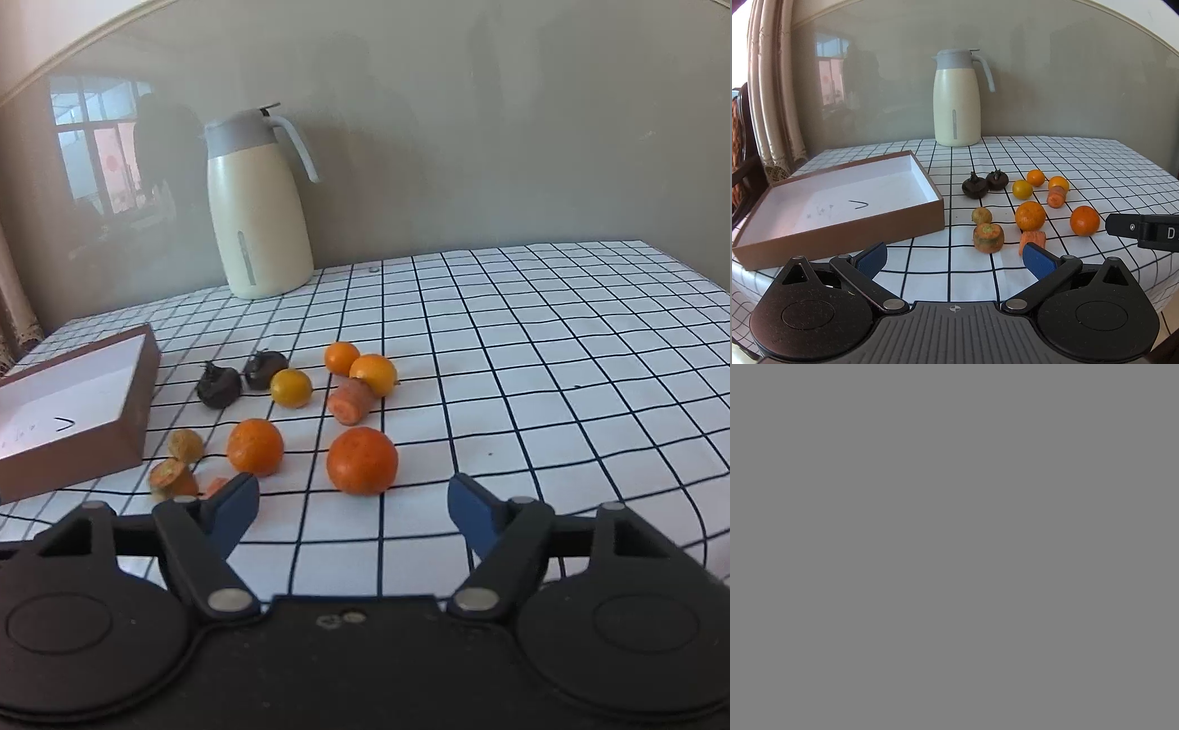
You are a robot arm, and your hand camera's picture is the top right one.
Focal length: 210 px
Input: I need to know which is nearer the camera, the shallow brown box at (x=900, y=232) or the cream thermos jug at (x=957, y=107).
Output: I'd say the shallow brown box.
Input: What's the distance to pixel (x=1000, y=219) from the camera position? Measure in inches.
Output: Its depth is about 11.2 inches.
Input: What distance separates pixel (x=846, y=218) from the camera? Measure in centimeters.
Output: That's 29.0 centimeters.
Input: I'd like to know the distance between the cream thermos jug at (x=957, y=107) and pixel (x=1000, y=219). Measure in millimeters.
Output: About 337 millimeters apart.
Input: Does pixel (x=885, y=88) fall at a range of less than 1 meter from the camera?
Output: Yes
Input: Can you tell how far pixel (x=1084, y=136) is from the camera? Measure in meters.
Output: 0.646 meters from the camera.
